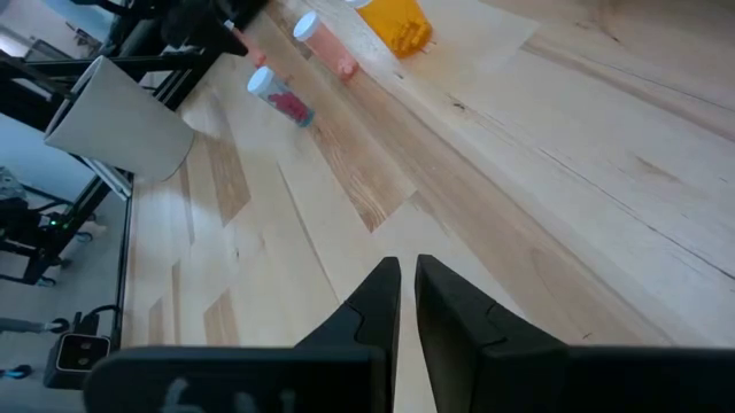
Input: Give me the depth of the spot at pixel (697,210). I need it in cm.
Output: about 15 centimeters
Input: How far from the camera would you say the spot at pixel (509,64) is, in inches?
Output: about 9 inches
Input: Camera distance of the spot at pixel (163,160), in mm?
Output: about 505 millimeters
